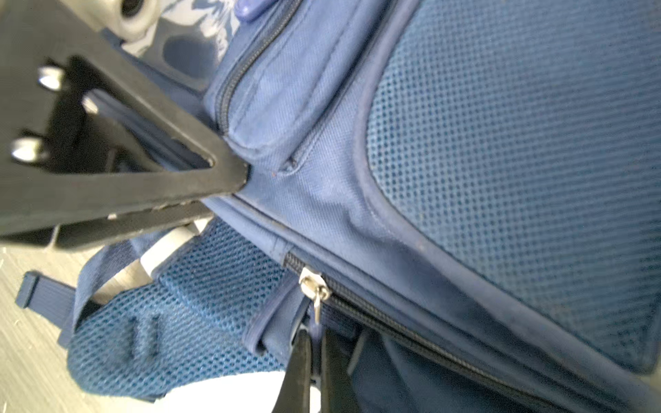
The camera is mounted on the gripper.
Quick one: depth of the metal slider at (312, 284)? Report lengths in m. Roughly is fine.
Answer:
Roughly 0.09 m.
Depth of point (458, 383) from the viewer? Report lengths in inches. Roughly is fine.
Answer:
Roughly 4 in.
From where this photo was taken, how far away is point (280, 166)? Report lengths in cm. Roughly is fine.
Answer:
Roughly 9 cm.
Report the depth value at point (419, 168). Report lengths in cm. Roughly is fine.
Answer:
Roughly 7 cm.
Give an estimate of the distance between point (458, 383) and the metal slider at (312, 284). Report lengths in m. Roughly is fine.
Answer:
Roughly 0.07 m.
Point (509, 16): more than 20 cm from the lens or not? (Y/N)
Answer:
N.
